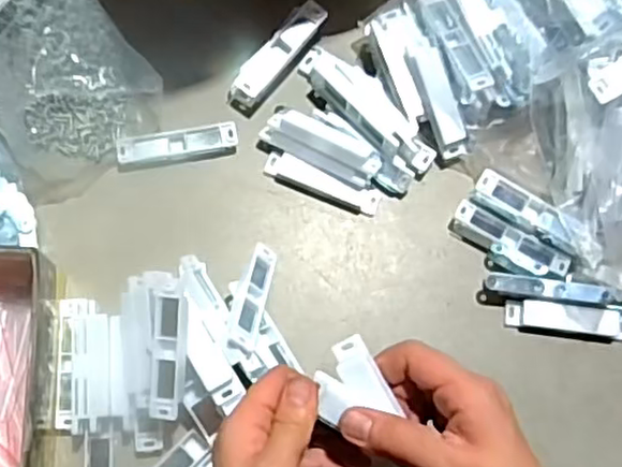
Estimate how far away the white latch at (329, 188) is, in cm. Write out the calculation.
Opposite edges: (265, 161), (378, 206)
True size ~ 9.7 cm
Size in pixels = sqrt((378 - 265)**2 + (206 - 161)**2) = 122 px
Focal length ~ 710 px
Distance = focal length * true size / size in pixels = 710 * 9.7 / 122 = 56.5 cm
